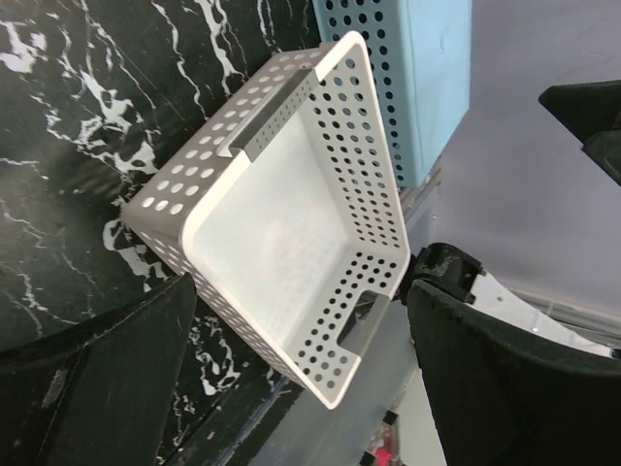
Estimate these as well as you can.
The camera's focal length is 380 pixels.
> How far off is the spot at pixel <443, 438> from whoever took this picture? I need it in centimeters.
About 10.7 centimeters
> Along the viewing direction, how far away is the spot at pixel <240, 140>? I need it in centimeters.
About 21.8 centimeters
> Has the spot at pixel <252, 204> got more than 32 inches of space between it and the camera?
Nope
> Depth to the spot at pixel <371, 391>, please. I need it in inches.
About 28.9 inches
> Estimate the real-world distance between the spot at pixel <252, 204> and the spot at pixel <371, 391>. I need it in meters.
About 0.541 meters
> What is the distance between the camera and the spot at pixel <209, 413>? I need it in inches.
About 14.4 inches
